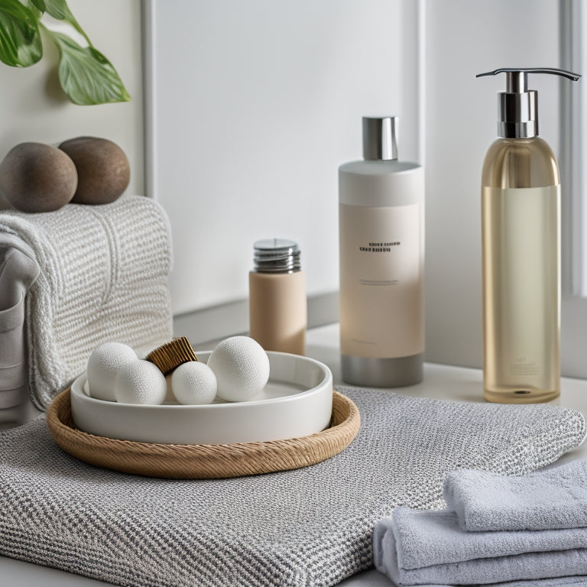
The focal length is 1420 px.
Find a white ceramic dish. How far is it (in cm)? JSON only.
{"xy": [220, 420], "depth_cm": 85.6}
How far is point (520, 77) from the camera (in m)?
0.980
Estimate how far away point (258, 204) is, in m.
1.216
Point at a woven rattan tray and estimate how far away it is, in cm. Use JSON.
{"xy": [202, 453], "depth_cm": 84.6}
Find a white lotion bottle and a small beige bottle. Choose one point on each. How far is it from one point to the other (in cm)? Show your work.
White lotion bottle: pixel (382, 263), depth ≈ 104.9 cm
Small beige bottle: pixel (277, 296), depth ≈ 107.9 cm
Gap across the image ≈ 8.2 cm
Depth gap = 107.9 − 104.9 = 3.0 cm
Straight-line distance = √(gap across the image² + depth gap²) = √(8.2² + 3.0²) = 8.7 cm
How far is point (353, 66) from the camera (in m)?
1.239
